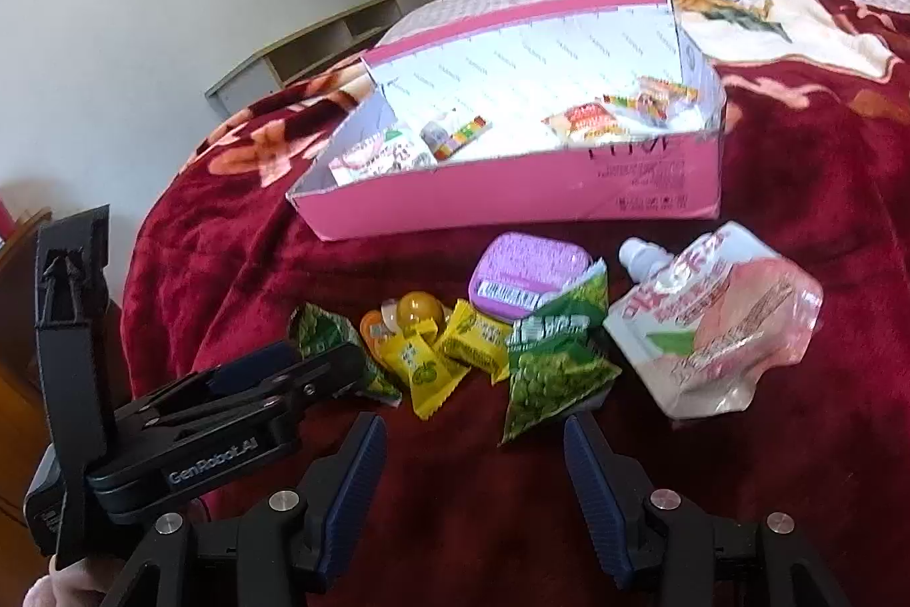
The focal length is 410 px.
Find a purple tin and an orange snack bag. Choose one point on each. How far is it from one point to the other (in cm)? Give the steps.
Purple tin: pixel (531, 274), depth ≈ 19.8 cm
Orange snack bag: pixel (584, 124), depth ≈ 22.4 cm
Offset in the image plane ≈ 10.3 cm
Depth offset = 22.4 − 19.8 = 2.6 cm
Distance = √(offset in the image plane² + depth offset²) = √(10.3² + 2.6²) = 10.6 cm
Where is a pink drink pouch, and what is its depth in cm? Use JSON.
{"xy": [717, 321], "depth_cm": 12.0}
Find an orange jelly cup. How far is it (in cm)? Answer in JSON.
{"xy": [417, 311], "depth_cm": 21.8}
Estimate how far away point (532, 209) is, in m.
0.214
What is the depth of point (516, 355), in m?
0.156
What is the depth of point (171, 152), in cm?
115.7
